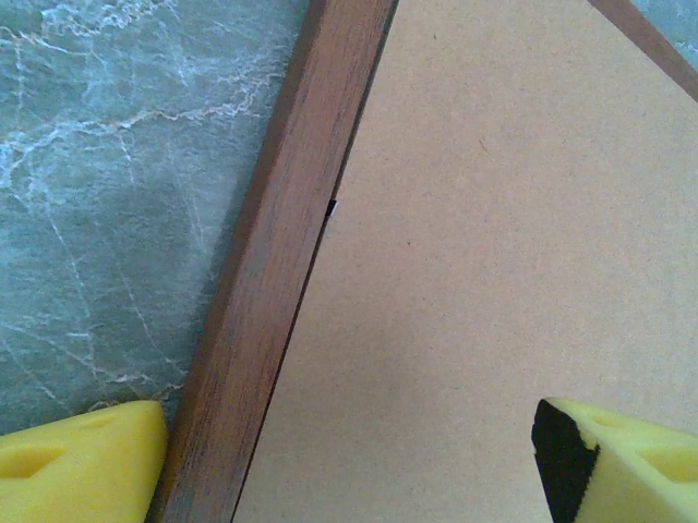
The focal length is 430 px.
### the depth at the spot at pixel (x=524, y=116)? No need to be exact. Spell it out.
Fourteen centimetres.

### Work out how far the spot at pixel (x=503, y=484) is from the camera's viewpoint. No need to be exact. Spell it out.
Fifteen centimetres.

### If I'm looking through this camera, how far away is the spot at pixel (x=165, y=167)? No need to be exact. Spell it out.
Nine centimetres.

